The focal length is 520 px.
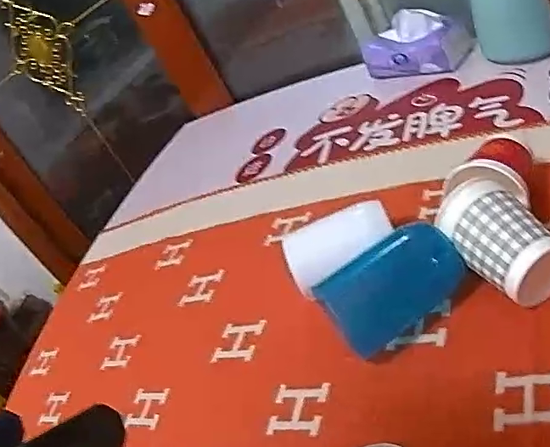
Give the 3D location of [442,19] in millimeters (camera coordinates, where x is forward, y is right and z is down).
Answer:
(716, 231, -317)

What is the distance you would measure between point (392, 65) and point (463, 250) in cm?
47.1

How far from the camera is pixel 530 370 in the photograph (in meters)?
0.313

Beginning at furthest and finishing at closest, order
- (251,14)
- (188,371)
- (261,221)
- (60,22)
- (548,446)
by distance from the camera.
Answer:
1. (60,22)
2. (251,14)
3. (261,221)
4. (188,371)
5. (548,446)

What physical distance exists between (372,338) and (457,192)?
0.129m

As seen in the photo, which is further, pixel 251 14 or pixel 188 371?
pixel 251 14

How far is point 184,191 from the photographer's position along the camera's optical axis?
820 millimetres

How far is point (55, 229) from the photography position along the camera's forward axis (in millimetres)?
1495

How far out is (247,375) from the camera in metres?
0.449

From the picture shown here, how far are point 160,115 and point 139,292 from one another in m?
0.671

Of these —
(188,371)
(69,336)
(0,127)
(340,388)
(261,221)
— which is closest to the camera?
(340,388)

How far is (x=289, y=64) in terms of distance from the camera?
3.254 ft

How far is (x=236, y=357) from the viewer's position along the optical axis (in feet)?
1.553

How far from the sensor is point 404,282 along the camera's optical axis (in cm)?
37.5

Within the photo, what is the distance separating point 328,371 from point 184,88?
0.792 metres

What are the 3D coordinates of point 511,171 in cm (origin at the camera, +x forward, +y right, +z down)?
(38.9, 18.7, -4.8)

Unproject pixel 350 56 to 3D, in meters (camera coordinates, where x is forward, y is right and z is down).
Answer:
(0.950, 0.129, -0.320)

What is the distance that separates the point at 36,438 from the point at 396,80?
741mm

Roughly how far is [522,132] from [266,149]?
384 mm

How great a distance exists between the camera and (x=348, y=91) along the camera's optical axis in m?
0.821

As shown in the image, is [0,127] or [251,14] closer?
[251,14]

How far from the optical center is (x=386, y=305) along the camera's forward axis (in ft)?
1.217

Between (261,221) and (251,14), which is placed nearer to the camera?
(261,221)
